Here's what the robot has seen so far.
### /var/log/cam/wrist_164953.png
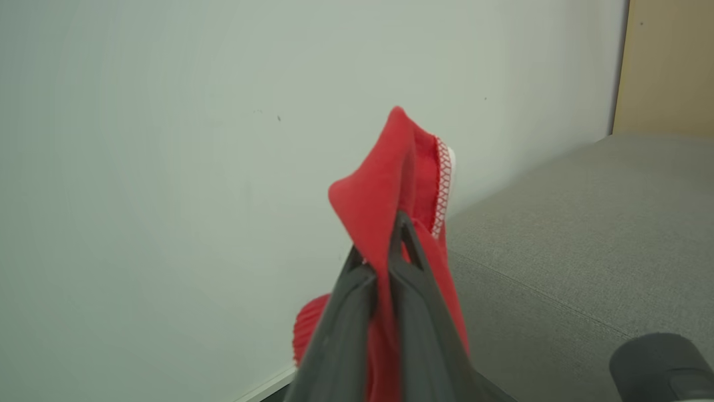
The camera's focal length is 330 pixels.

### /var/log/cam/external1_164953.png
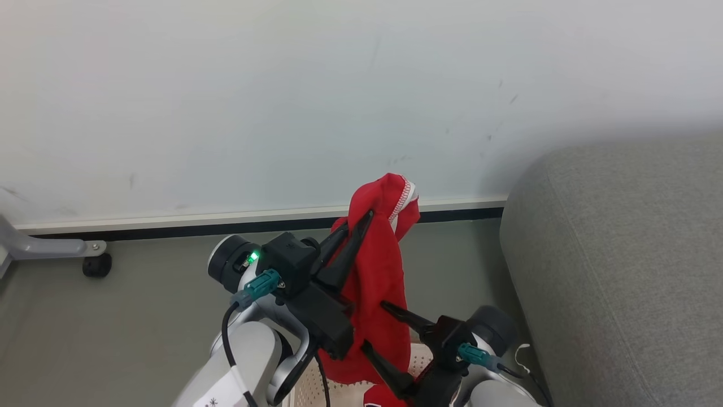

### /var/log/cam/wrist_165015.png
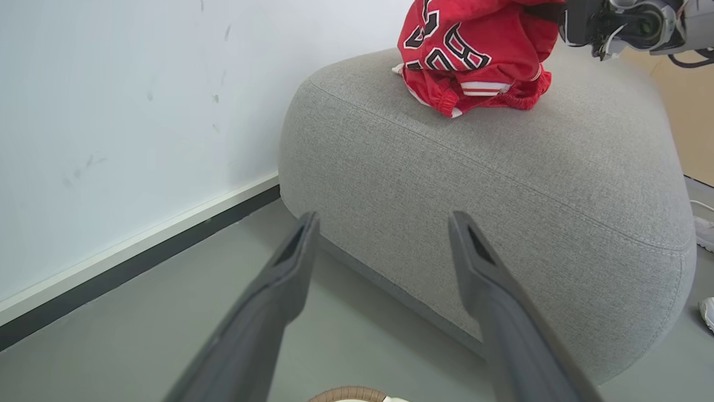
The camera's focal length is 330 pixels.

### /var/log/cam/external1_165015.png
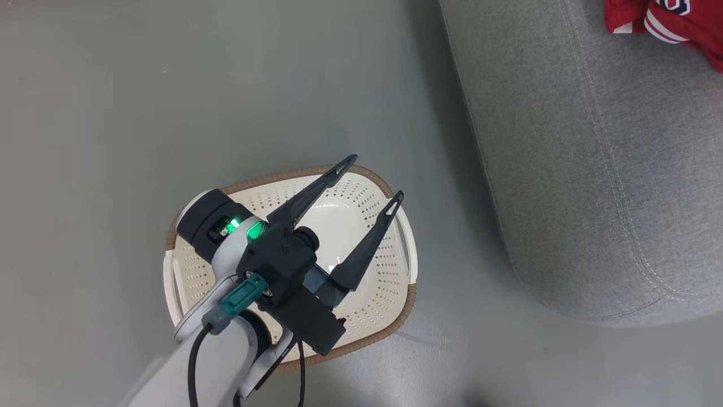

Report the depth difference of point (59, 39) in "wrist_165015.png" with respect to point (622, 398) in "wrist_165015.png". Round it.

-12 cm

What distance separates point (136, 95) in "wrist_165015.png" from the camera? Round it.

42 cm

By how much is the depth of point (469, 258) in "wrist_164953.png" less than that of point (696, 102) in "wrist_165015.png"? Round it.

48 cm

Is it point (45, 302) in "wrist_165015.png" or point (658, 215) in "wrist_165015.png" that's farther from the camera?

Point (45, 302) in "wrist_165015.png"

